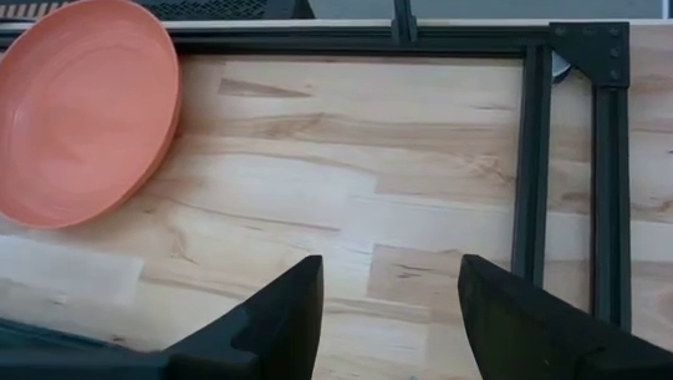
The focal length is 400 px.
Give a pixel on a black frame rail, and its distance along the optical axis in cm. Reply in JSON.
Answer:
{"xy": [533, 165], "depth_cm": 31.1}

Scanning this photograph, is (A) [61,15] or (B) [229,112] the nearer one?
(B) [229,112]

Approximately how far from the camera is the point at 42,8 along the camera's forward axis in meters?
0.60

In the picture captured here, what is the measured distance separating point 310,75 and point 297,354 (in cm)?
36.4

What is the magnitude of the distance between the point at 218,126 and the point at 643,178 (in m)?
0.38

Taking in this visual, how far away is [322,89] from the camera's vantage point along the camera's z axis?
1.316ft

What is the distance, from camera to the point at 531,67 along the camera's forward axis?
33.7cm

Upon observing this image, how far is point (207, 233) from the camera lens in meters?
0.38

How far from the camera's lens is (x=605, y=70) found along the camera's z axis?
1.029 feet

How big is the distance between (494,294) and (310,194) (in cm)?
29.1

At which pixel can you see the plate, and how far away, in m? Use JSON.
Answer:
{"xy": [77, 107], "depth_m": 0.478}

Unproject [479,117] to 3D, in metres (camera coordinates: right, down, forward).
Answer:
(0.126, -0.063, 0.350)

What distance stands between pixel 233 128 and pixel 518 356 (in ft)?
1.24

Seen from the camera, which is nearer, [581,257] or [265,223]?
[581,257]

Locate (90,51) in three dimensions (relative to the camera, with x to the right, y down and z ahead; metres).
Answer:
(-0.285, -0.160, 0.484)

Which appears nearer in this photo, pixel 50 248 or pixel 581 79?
pixel 581 79

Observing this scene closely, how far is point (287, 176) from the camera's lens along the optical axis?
1.239ft

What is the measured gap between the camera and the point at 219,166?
40.0 centimetres

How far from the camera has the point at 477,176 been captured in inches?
13.10
